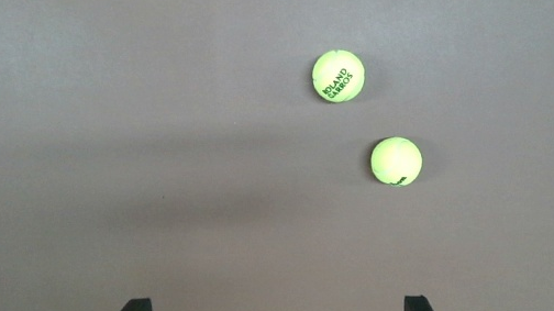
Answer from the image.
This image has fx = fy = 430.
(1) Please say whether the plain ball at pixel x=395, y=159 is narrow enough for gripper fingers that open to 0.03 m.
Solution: No
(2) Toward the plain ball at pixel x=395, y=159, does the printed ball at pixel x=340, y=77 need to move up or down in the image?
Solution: Down
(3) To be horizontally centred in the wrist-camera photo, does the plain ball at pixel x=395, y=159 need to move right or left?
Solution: Left
